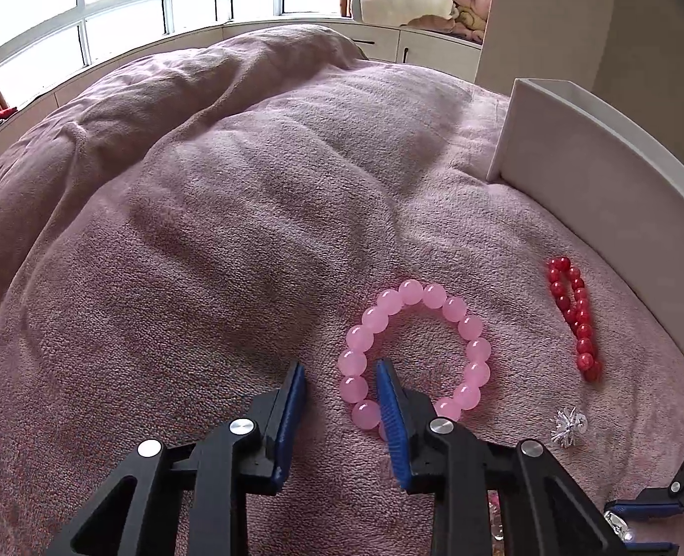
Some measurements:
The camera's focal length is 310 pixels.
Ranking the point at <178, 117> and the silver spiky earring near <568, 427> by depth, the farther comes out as the point at <178, 117>.
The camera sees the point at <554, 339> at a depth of 138 mm.
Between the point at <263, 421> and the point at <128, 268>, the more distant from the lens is the point at <128, 268>.
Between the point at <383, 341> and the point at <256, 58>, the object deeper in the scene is the point at <256, 58>.
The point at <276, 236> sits 150 mm from the camera.
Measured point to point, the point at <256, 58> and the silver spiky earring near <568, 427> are 442 mm apart.
